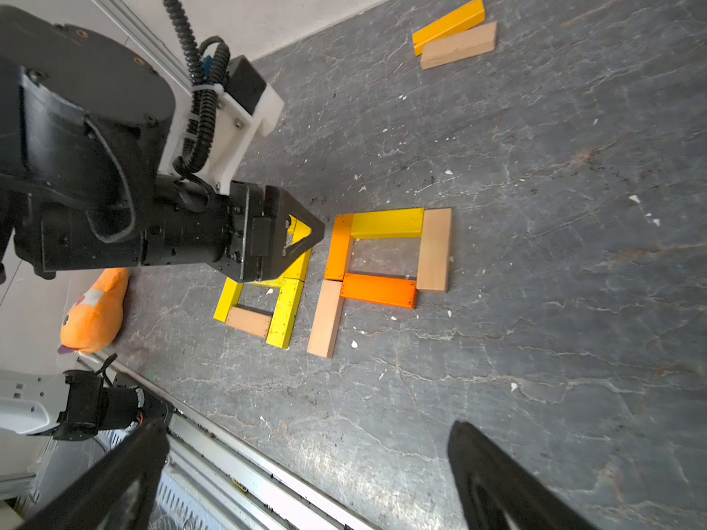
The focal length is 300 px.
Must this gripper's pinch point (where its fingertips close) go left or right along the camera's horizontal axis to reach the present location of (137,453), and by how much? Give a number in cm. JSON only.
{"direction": "left", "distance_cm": 4.1}

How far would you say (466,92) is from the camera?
1.341ft

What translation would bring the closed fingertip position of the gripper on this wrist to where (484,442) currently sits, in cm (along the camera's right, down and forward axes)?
(4.9, -0.4, -0.5)

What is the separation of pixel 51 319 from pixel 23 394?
370 millimetres

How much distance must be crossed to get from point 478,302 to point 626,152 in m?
0.18

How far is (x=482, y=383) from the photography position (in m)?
0.30

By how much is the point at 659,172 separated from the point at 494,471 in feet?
1.11

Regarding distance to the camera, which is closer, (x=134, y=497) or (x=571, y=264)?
(x=134, y=497)

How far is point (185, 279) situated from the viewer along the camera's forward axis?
1.782 ft

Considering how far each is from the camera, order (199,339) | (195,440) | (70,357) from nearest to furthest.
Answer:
(195,440) → (199,339) → (70,357)

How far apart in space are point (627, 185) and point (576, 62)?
15.0cm

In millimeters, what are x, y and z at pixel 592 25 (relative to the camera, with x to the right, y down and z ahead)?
(258, -246, 369)

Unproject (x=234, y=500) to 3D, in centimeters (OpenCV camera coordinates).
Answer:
(-15.1, 27.9, 35.7)

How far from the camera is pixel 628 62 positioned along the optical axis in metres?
0.34

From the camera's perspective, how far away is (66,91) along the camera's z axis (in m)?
0.09

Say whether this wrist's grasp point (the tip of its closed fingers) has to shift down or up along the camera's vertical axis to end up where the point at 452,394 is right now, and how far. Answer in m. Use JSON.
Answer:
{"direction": "down", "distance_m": 0.066}

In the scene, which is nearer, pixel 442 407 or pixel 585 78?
pixel 442 407

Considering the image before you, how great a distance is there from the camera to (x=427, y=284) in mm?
333

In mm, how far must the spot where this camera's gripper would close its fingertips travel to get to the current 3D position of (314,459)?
290

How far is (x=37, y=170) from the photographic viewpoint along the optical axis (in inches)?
3.86

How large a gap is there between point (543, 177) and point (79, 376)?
0.67 meters

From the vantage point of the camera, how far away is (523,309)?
0.30m

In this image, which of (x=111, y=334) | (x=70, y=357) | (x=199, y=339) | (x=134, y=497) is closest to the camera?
(x=134, y=497)

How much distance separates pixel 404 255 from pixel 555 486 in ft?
0.75

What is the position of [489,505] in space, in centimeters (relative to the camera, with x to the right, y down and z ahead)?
(3.7, 6.2, 8.8)

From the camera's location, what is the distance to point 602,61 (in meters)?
0.35

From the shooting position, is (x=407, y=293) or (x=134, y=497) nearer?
(x=134, y=497)
